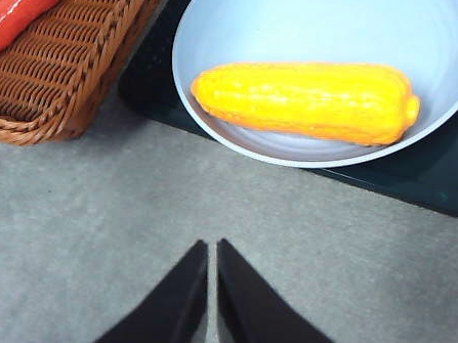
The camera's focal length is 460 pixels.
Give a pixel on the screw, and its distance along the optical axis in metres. I can't spot any screw.
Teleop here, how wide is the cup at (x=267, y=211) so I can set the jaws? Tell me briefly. I can't find the cup in this picture.
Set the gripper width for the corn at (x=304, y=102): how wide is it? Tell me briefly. That'd be about 0.04 m.
